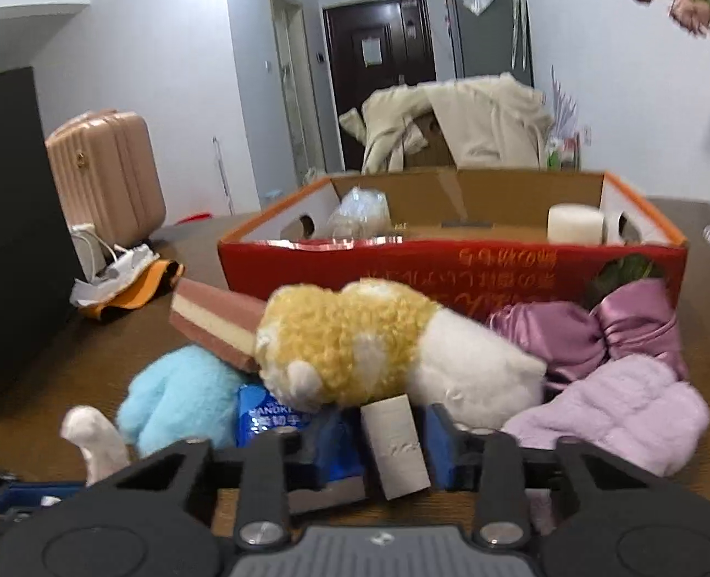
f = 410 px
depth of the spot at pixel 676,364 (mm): 166
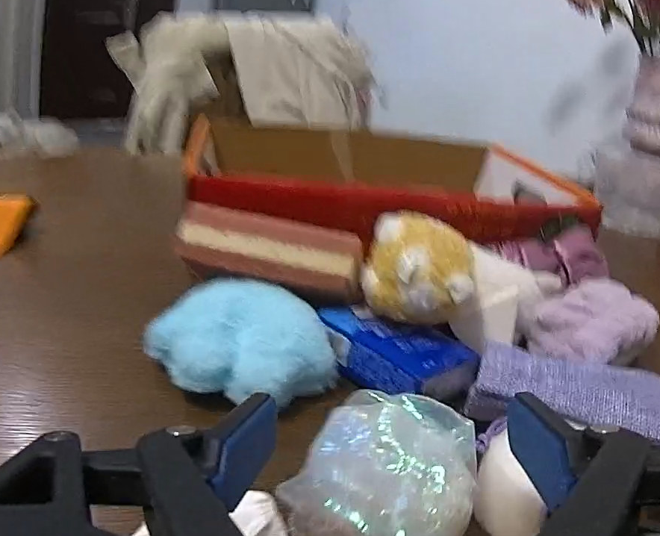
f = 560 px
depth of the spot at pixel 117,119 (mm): 4338
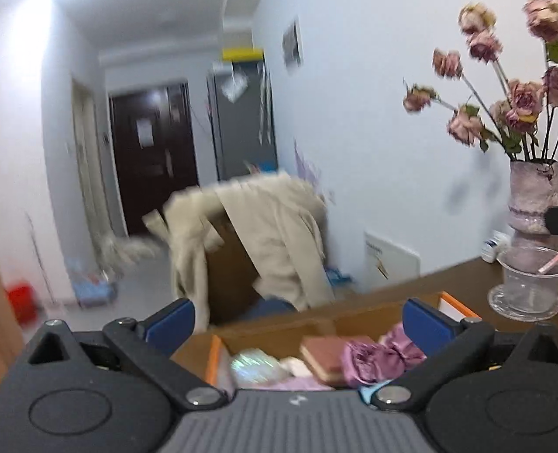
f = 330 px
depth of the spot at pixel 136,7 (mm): 2555
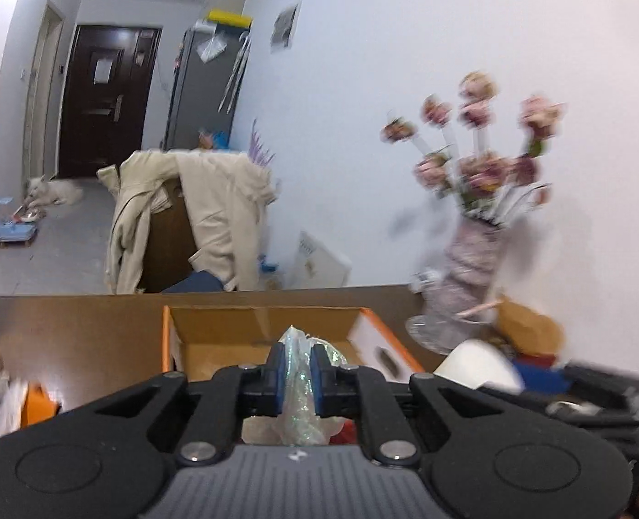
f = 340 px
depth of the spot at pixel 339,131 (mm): 1409
